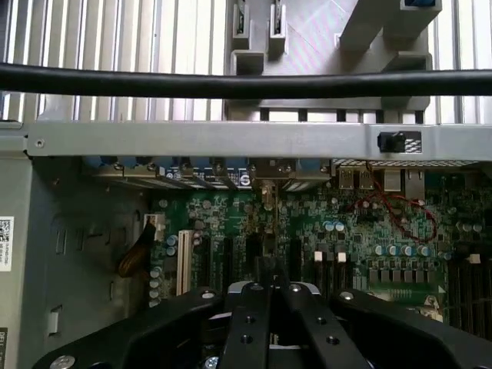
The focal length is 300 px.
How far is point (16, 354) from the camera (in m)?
0.138
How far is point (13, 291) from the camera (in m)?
0.139
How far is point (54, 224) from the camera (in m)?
0.161
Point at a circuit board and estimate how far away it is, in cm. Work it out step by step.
Pixel: (335, 237)
Opposite edges: (165, 228), (455, 247)
Apparent span = sqrt((455 - 165)**2 + (247 - 228)**2) = 291 px
Physical span ~ 27.0 cm
Distance from the camera = focal length * physical span / apparent span = 300 * 27.0 / 291 = 27.8 cm
